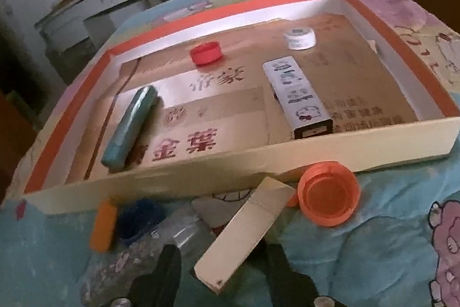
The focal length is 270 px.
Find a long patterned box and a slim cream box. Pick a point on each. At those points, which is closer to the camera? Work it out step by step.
Long patterned box: pixel (296, 97), depth: about 16.3 cm
Slim cream box: pixel (246, 235), depth: about 11.7 cm
Comparison: 11.7 < 16.3
Closer to the camera: slim cream box
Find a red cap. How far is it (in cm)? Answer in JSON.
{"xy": [206, 53], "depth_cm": 23.1}
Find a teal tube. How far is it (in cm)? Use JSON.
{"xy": [131, 126], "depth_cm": 20.2}
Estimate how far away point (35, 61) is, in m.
2.035
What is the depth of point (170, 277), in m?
0.094
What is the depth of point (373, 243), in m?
0.112
